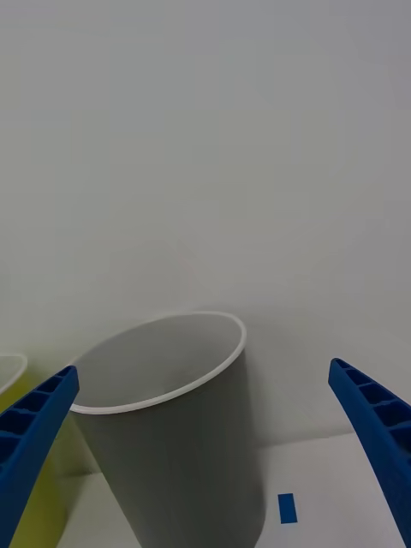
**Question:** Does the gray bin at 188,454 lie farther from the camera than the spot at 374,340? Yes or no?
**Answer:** No.

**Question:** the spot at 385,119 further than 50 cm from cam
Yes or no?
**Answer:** No.

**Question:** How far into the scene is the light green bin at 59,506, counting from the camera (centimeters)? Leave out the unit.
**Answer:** 44.2

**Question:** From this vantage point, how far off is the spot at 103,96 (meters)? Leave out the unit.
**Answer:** 0.398

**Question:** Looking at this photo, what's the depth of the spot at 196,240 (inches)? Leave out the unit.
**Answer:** 17.0

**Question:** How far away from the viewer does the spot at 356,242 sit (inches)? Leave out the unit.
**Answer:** 16.5

